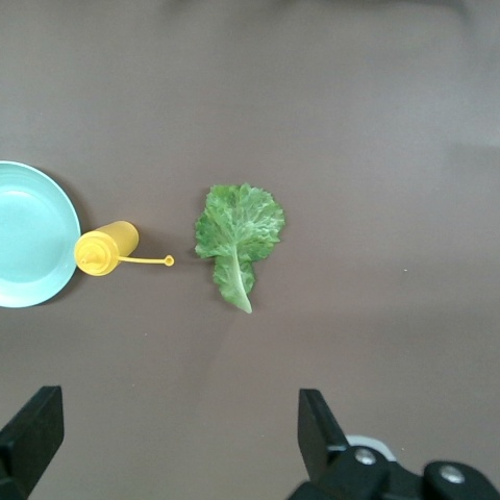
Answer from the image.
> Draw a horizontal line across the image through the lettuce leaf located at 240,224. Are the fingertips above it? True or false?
false
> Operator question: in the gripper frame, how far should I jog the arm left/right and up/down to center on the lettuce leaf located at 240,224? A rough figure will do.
0.05m right and 0.05m up
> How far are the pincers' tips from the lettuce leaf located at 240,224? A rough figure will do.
approximately 0.39m
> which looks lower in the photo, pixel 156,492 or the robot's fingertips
pixel 156,492
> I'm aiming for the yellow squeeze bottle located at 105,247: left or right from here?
left
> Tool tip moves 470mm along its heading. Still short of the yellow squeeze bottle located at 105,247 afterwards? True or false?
false
